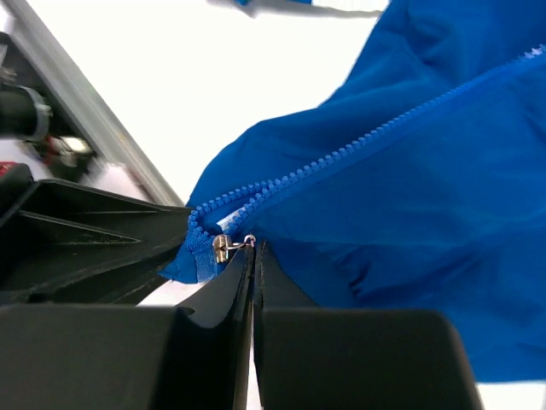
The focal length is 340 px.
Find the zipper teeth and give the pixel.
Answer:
(375, 132)

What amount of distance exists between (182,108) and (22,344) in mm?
331

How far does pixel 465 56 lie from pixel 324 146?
0.103 m

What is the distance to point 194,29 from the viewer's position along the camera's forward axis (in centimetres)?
30.7

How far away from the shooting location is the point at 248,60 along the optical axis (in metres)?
0.289

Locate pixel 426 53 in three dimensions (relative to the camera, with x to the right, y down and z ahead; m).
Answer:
(0.096, -0.098, 0.207)

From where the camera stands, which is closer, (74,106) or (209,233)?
(209,233)

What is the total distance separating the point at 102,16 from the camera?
357 mm

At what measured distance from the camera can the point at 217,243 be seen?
139 mm

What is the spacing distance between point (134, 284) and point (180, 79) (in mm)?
256

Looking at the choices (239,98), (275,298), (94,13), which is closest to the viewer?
(275,298)

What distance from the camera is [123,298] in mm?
129

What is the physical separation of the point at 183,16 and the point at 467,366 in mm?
355

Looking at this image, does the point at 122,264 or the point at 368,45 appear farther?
the point at 368,45

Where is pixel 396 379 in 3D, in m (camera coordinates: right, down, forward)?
(0.011, 0.015, 0.029)

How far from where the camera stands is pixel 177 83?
0.331 m

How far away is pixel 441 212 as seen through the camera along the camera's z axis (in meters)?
0.189

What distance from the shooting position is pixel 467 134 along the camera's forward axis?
0.197m
